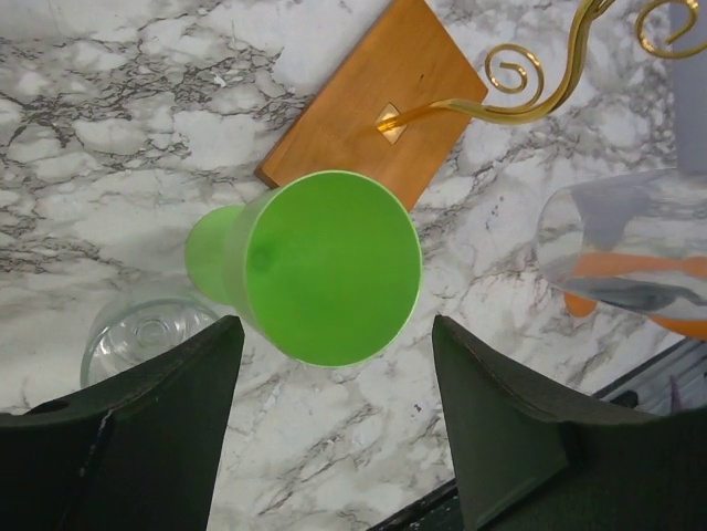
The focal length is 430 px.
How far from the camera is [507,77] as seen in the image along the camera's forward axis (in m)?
0.450

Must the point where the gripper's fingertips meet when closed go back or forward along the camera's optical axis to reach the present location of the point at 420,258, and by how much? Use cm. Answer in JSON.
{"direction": "forward", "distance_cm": 5.1}

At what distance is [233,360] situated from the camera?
13.7cm

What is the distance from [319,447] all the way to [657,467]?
0.355 metres

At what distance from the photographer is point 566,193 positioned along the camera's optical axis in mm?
495

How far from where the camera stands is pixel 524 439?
6.9 cm

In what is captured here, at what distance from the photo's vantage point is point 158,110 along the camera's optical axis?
291 millimetres

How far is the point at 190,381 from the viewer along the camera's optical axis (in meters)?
0.101

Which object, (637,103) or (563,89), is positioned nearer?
(563,89)

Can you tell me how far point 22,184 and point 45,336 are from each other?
0.308ft

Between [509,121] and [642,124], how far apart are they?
1.437ft

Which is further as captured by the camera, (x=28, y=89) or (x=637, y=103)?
(x=637, y=103)

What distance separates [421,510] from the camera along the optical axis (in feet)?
1.396

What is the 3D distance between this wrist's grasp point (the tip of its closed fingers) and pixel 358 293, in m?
0.076

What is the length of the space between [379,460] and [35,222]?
329 millimetres

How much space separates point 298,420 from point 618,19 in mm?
608

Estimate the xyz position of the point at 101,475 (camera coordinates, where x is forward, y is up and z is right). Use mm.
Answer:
(66, -31, -39)

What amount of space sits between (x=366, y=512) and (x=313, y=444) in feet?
0.311

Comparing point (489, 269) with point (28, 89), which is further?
point (489, 269)

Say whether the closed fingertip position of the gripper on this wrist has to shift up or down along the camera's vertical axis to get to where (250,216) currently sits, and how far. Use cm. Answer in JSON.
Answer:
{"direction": "up", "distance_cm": 4.1}

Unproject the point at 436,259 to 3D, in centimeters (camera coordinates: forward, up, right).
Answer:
(41.8, 1.1, 7.7)

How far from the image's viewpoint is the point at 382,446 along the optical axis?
1.314 feet

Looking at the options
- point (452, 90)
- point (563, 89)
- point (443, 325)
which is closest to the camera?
point (443, 325)

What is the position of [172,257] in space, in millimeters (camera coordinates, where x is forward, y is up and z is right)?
(301, 10, -129)

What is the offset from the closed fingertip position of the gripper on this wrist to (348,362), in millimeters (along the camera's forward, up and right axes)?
(37, -20, 3)

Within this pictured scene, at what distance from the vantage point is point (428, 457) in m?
0.429

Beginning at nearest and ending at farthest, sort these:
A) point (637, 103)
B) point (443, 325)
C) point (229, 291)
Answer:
point (443, 325)
point (229, 291)
point (637, 103)
